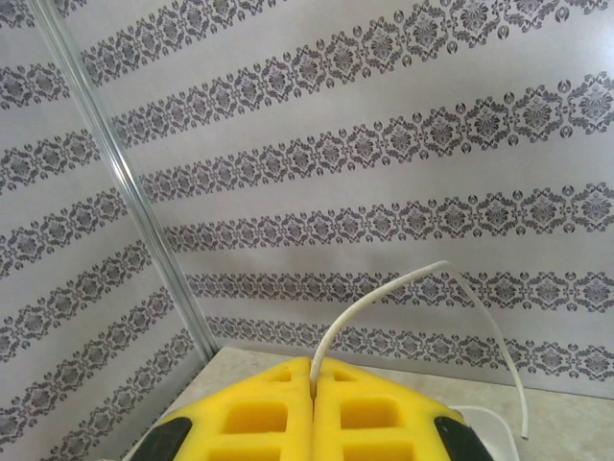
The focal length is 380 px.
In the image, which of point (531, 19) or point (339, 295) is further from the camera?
point (339, 295)

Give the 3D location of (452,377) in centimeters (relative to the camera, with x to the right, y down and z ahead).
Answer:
(28.1, 27.7, 72.7)

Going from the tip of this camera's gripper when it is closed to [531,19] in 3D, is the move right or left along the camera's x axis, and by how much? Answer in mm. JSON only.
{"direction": "right", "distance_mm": 260}

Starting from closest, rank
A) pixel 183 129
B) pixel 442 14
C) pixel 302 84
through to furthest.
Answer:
1. pixel 442 14
2. pixel 302 84
3. pixel 183 129

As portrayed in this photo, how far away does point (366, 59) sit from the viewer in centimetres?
53.7

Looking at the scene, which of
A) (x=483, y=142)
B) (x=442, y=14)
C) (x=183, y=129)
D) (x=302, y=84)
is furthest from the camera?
(x=183, y=129)

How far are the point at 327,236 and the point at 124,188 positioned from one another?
0.498m

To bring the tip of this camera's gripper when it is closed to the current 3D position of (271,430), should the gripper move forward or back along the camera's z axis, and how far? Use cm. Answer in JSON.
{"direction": "back", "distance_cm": 2.0}

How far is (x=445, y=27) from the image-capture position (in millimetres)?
477

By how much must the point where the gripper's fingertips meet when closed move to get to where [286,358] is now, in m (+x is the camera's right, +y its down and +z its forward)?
(-0.052, 0.269, 0.834)

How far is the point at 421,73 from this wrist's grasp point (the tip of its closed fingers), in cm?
51.6

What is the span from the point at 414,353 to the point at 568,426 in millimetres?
261

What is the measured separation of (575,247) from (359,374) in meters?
0.575

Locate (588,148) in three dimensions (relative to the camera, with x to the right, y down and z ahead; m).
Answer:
(0.351, -0.108, 0.466)

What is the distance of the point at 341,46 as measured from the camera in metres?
0.545

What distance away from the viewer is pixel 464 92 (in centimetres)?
50.1

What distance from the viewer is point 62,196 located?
75.7cm

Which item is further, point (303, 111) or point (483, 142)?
point (303, 111)

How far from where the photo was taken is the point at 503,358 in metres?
0.659

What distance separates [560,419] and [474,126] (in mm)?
482

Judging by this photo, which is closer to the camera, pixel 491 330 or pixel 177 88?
pixel 491 330

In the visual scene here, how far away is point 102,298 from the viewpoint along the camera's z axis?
0.818 meters

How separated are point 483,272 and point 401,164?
0.218 metres

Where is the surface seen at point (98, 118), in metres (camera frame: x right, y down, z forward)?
(-0.454, -0.252, 0.814)

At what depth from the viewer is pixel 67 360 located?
752mm

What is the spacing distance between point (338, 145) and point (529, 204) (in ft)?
0.970

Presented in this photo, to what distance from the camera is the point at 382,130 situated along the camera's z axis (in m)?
0.574
